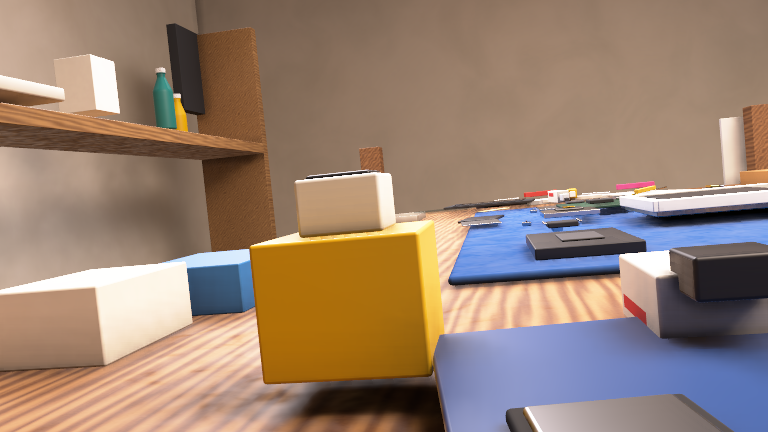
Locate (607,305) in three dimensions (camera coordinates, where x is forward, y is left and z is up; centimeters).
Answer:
(50.7, -17.8, -7.1)

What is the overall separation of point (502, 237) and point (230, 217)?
1.870 metres

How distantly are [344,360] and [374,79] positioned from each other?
322.1 centimetres

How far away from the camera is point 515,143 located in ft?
10.915

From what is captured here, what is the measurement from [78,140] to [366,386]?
1514 mm

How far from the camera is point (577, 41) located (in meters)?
3.248

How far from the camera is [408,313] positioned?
0.303m

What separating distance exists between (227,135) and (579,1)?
6.205 feet

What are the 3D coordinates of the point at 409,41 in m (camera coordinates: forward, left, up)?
(3.386, -0.135, 0.925)

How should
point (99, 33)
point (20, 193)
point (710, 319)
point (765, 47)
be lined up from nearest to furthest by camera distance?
point (710, 319)
point (20, 193)
point (99, 33)
point (765, 47)

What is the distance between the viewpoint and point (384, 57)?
3.413m

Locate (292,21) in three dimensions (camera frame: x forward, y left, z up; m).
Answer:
(3.483, 0.499, 1.061)

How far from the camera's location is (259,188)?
2684mm

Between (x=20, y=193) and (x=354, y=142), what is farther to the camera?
(x=354, y=142)

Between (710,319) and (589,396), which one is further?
(710,319)

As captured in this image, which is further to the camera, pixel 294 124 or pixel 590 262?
pixel 294 124

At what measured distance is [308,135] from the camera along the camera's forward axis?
3505mm

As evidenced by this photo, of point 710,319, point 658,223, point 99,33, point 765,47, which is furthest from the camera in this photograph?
point 765,47

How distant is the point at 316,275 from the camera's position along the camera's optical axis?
309mm

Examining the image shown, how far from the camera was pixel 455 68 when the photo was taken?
335.5cm

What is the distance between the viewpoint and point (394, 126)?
342.5 centimetres

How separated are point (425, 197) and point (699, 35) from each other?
1575 millimetres

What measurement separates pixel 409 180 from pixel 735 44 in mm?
1739
